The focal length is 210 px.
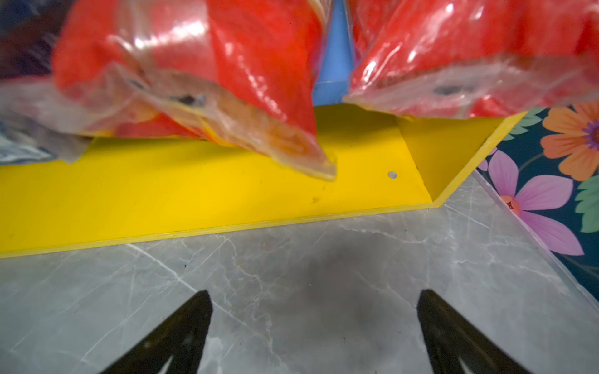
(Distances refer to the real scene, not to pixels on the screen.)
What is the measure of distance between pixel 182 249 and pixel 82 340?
0.086 metres

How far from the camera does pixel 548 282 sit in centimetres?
18.0

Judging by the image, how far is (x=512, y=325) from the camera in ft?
0.538

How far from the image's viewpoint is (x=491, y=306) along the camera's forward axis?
0.562 ft

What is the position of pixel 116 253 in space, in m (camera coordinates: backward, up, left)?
(-0.200, -0.066, 0.188)

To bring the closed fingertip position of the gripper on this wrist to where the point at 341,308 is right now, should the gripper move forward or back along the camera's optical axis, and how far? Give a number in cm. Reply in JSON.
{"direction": "forward", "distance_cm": 7.8}

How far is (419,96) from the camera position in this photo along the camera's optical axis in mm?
64

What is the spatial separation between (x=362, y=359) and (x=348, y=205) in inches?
4.57

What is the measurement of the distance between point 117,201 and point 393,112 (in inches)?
11.03

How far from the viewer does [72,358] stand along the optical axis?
158mm

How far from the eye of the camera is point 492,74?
6.2 centimetres

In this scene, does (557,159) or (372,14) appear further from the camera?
(557,159)

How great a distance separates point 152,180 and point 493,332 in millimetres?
344

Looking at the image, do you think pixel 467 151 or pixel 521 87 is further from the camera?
pixel 467 151

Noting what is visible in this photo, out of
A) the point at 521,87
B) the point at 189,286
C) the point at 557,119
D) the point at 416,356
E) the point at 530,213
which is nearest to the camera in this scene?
the point at 521,87

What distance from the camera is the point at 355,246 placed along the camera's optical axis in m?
0.200

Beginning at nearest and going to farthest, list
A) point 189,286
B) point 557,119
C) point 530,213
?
point 189,286 < point 557,119 < point 530,213

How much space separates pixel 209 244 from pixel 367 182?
0.171 meters

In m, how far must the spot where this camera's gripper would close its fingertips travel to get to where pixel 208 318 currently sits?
0.048

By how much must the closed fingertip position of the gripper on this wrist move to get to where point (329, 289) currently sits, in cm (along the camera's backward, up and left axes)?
(-8.6, -3.8, -1.5)

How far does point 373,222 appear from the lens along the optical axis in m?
0.213

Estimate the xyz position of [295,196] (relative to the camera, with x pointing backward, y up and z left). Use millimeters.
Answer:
(-219, -16, 18)

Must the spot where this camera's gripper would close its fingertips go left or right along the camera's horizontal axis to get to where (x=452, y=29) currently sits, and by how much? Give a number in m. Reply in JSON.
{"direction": "right", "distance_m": 0.037}

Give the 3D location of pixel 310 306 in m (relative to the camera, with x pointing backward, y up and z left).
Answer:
(-0.174, -0.098, 0.002)

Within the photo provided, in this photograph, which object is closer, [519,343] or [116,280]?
[519,343]

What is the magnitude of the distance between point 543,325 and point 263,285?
226 millimetres

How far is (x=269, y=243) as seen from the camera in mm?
202
